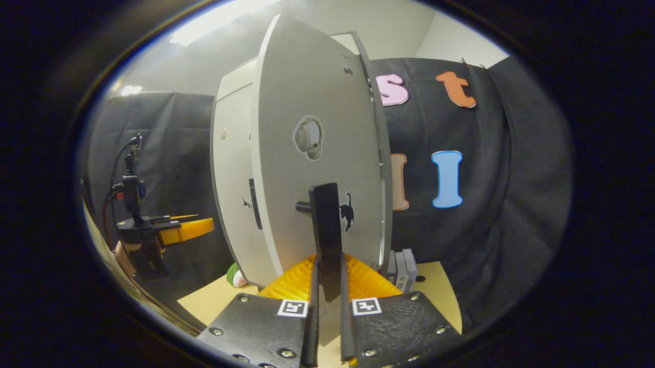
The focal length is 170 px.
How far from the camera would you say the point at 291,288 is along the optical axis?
8.7 cm

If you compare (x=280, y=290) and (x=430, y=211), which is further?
(x=430, y=211)

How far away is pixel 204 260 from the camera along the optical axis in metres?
0.700

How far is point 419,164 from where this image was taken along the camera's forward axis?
2.141 ft

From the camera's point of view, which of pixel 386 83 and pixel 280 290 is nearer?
pixel 280 290

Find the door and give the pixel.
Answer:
[317,154]

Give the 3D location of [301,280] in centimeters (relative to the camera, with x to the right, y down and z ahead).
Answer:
(-1.9, 7.4, 9.8)

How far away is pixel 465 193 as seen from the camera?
0.568 m

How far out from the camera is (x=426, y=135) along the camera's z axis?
0.627 meters

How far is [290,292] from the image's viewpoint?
3.22 inches

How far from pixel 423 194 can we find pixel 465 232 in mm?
338

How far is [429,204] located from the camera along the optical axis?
64.9 centimetres

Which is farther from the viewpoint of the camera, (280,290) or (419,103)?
(419,103)

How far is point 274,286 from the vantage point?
3.39 inches

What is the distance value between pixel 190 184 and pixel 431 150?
127.1 centimetres

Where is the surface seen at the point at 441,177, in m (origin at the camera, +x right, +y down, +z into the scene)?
(0.510, -0.057, 0.616)

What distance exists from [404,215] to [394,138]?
408mm

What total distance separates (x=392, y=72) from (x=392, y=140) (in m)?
0.511
